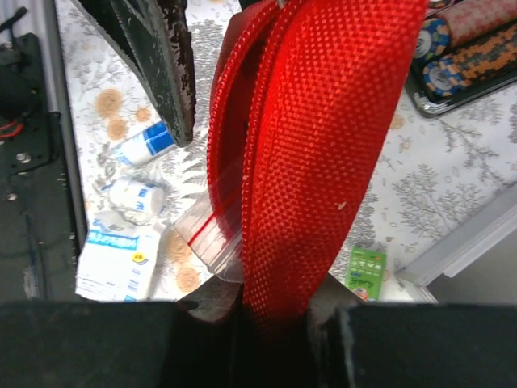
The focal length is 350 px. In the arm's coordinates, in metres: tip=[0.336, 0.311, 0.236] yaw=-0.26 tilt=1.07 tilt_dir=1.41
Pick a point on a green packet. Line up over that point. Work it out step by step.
Green packet: pixel (362, 279)
Going straight down, the gripper lands at: (274, 240)
Offset right in the picture ≈ 0.046 m
Offset up in the picture ≈ -0.025 m
Picture right, in the arm's axes = (cos(yaw), sin(yaw)) = (cos(-0.26), sin(-0.26)) = (0.966, -0.257)
Picture up, in the arm's axes = (-sin(yaw), cos(yaw)) = (0.257, 0.966)
Move = offset right * picture right + offset up * picture up = 0.046 * (0.966, -0.257) + (-0.025) * (0.257, 0.966) = (0.038, -0.036) m
New position = tip + move = (0.336, 0.311) + (0.038, -0.036) = (0.374, 0.275) m
Distance to move = sqrt(0.038^2 + (-0.036)^2) = 0.052 m
Lined up before the move (within 0.02 m)? 0.052 >= 0.02, so no
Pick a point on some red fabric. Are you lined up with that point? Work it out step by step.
Red fabric: pixel (309, 81)
Going straight down, the gripper lands at: (274, 240)
Offset right in the picture ≈ 0.024 m
Offset up in the picture ≈ 0.021 m
Picture right, in the arm's axes = (cos(yaw), sin(yaw)) = (cos(-0.26), sin(-0.26)) = (0.966, -0.257)
Picture up, in the arm's axes = (-sin(yaw), cos(yaw)) = (0.257, 0.966)
Move = offset right * picture right + offset up * picture up = 0.024 * (0.966, -0.257) + 0.021 * (0.257, 0.966) = (0.029, 0.014) m
New position = tip + move = (0.336, 0.311) + (0.029, 0.014) = (0.365, 0.325) m
Distance to move = sqrt(0.029^2 + 0.014^2) = 0.032 m
Lined up (within 0.02 m)? 0.032 >= 0.02, so no
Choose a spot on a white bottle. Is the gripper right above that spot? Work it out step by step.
White bottle: pixel (136, 196)
Going straight down, the gripper lands at: (274, 240)
Offset right in the picture ≈ -0.196 m
Offset up in the picture ≈ 0.066 m
Picture right, in the arm's axes = (cos(yaw), sin(yaw)) = (cos(-0.26), sin(-0.26)) = (0.966, -0.257)
Picture up, in the arm's axes = (-sin(yaw), cos(yaw)) = (0.257, 0.966)
Move = offset right * picture right + offset up * picture up = -0.196 * (0.966, -0.257) + 0.066 * (0.257, 0.966) = (-0.172, 0.114) m
New position = tip + move = (0.336, 0.311) + (-0.172, 0.114) = (0.164, 0.425) m
Distance to move = sqrt((-0.172)^2 + 0.114^2) = 0.206 m
Lined up (within 0.02 m)? 0.206 >= 0.02, so no
